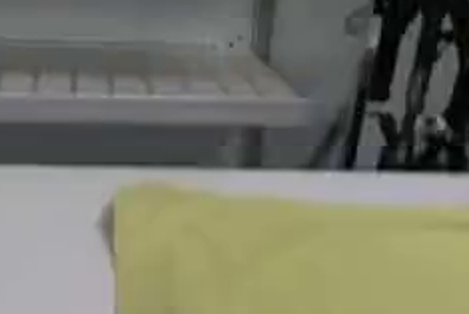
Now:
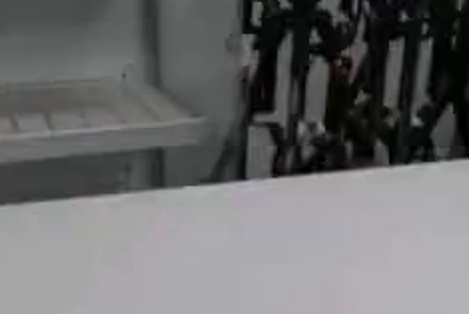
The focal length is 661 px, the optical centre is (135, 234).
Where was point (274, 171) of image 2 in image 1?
[381, 164]
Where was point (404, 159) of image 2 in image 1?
out of view
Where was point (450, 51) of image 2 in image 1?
out of view
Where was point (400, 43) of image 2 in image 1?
out of view
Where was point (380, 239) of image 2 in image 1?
out of view
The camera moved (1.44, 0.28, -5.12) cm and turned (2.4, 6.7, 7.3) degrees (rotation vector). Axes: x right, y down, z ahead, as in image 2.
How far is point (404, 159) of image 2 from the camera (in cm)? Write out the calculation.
Same point in image 1: out of view, so can't triangulate
Depth by eye ≈ 129.2 cm
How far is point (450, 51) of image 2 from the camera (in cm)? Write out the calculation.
Same point in image 1: out of view, so can't triangulate
Depth by eye ≈ 139.8 cm
